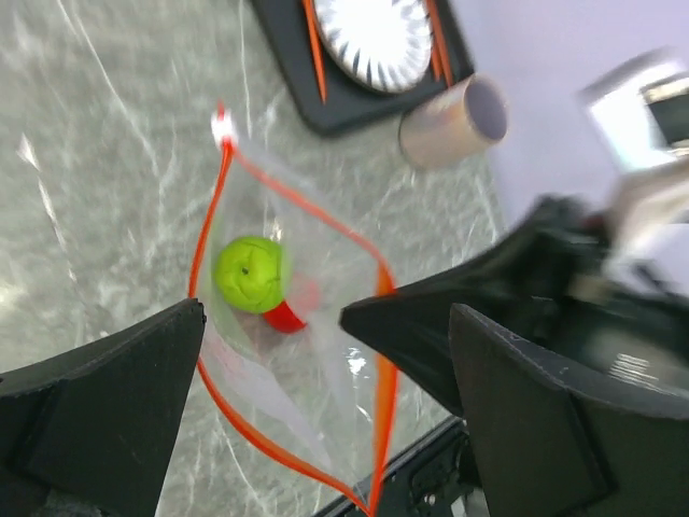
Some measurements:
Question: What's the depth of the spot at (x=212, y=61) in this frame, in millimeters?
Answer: 439

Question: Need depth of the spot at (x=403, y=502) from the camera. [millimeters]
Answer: 505

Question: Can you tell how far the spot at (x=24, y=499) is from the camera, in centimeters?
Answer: 7.0

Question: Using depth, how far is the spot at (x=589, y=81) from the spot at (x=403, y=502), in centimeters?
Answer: 61.1

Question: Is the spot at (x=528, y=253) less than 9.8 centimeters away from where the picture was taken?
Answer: No.

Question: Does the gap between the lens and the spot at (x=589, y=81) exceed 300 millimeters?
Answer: Yes.

